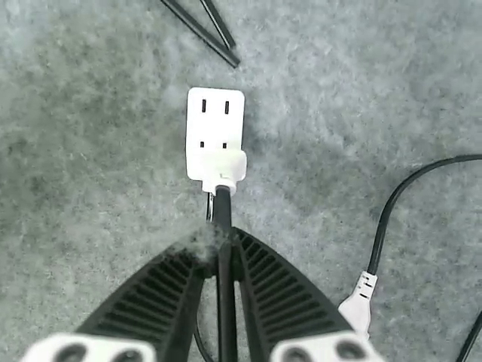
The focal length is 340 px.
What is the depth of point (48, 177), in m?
0.194
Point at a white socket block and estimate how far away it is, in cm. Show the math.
Position in the image: (216, 135)
Edges: (187, 133), (241, 135)
Size in pixels = √((241 - 187)² + (135 - 133)²) = 54 px
Physical size ≈ 2.9 cm
Distance = focal length × physical size / size in pixels = 340 × 2.9 / 54 = 18.3 cm
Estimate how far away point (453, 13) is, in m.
0.201
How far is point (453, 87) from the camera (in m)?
0.207
